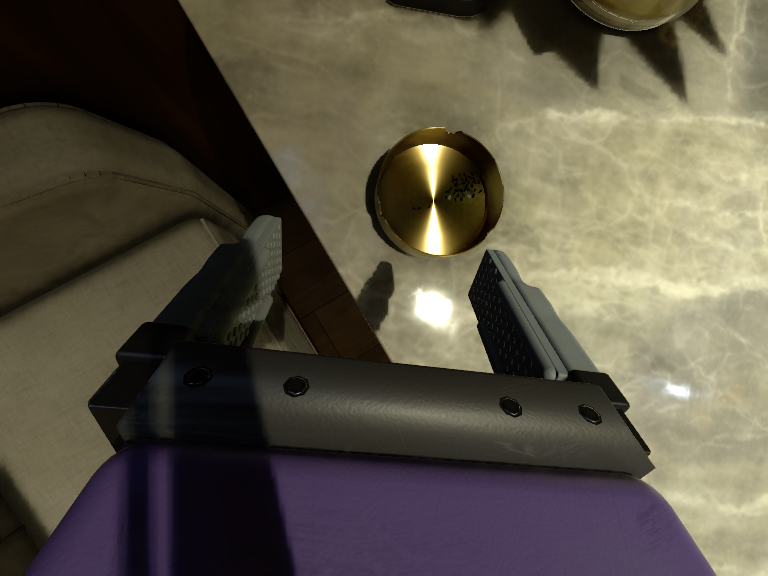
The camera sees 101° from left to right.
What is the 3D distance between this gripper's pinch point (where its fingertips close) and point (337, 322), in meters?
0.876

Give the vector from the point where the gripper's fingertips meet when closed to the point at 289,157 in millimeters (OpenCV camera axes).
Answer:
(-79, -96, 112)

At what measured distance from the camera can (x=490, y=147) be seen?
0.285 m

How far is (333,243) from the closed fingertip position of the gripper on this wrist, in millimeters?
125

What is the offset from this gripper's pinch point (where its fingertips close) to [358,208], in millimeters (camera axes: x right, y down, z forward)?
(-21, -54, 118)

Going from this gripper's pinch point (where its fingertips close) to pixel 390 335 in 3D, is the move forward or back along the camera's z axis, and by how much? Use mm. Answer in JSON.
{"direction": "forward", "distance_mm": 119}

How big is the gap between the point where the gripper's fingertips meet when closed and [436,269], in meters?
0.133

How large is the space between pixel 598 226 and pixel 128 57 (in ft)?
1.778

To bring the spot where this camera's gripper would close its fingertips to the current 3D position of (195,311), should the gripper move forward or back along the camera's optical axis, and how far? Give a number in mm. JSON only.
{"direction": "back", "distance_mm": 69}

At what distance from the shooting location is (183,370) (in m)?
0.058

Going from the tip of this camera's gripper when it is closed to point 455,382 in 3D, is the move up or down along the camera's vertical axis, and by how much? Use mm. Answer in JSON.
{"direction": "down", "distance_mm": 34}

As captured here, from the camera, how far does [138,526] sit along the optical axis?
0.128 feet

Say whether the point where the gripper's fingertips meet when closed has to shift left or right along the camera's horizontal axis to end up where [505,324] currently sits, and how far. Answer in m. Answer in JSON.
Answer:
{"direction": "right", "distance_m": 0.048}

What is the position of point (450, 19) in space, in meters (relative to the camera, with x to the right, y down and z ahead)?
(0.060, -0.241, 0.283)

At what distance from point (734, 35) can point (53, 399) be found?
3.225 feet

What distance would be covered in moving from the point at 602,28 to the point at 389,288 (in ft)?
1.053

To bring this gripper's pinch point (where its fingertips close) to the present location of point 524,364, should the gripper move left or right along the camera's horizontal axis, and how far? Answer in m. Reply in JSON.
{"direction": "right", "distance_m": 0.048}

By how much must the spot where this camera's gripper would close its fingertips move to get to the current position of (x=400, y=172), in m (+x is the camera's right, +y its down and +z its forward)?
(0.015, -0.086, 0.121)

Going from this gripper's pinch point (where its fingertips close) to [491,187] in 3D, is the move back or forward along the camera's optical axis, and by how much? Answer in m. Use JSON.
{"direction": "forward", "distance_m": 0.122}

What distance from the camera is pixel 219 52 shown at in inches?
10.23
